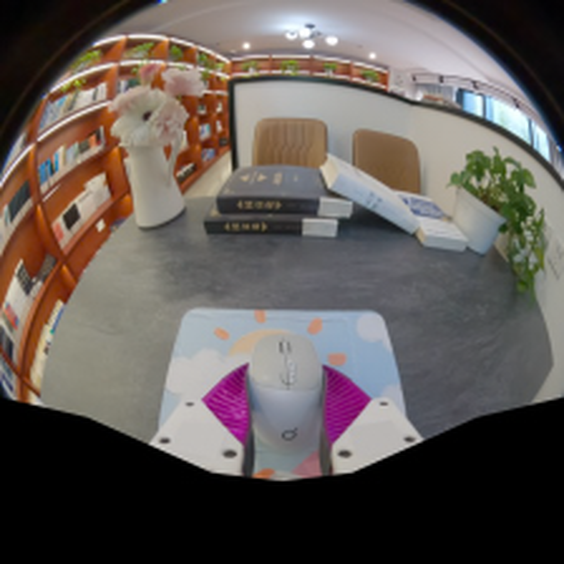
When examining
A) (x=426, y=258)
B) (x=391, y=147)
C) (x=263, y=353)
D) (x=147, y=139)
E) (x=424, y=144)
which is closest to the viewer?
(x=263, y=353)

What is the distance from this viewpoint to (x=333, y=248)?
357 millimetres

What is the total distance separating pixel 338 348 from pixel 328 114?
133.2 centimetres

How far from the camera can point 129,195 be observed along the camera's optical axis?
52.61 inches

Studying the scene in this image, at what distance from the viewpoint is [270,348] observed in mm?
138

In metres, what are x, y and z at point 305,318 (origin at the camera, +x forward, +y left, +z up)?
(0.259, -0.028, -0.044)

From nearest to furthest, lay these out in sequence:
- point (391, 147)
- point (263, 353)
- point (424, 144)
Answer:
point (263, 353) → point (391, 147) → point (424, 144)

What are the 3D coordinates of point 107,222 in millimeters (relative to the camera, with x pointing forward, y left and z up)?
(1363, 1494, 498)

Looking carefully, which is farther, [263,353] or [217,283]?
[217,283]

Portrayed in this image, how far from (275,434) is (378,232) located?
388 mm

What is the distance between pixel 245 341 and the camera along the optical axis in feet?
0.782

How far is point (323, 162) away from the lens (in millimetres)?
1077

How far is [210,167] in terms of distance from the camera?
3.158m

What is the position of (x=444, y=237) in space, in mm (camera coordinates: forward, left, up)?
(356, -334, 90)

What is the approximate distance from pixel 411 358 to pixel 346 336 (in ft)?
0.293

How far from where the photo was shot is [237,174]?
16.52 inches

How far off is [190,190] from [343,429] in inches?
120.56

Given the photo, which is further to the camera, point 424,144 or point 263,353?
point 424,144

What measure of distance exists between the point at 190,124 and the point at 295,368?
3214mm

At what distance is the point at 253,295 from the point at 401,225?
1.050 feet

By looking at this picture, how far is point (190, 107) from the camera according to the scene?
198.6 centimetres

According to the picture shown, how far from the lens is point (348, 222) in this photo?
0.416 metres

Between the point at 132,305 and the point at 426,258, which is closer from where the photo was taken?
the point at 132,305
